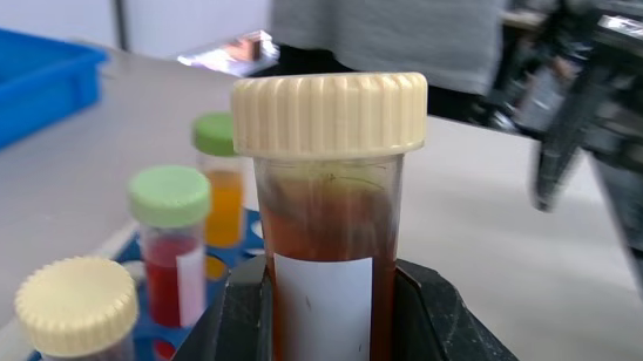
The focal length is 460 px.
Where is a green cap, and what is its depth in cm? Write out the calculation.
Pixel: (168, 196)
Edges: (129, 196), (210, 196)
Size in the image = 210 - 129 = 81 px
Actual size ≈ 3.3 cm
Distance = focal length × actual size / size in the image = 460 × 3.3 / 81 = 18.7 cm
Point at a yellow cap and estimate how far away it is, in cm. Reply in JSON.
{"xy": [76, 306], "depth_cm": 13.3}
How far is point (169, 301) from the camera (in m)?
0.22
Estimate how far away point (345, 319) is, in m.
0.08
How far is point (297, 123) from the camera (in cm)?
6.8
